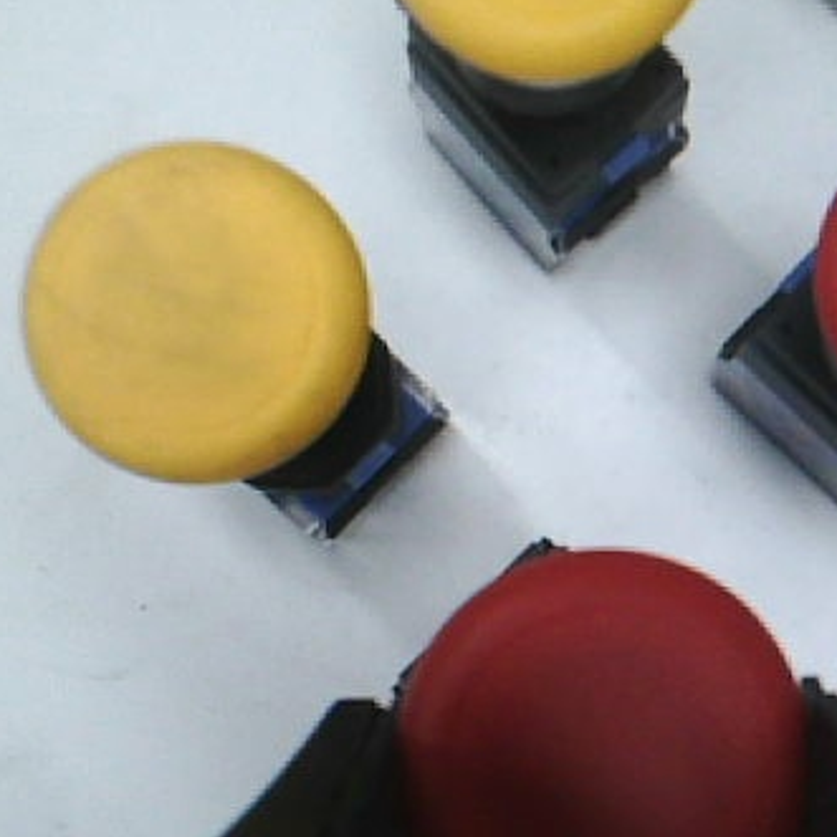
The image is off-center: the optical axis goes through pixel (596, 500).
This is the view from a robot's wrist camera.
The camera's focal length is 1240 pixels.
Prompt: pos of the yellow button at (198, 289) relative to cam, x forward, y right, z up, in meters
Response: (0.139, -0.044, 0.023)

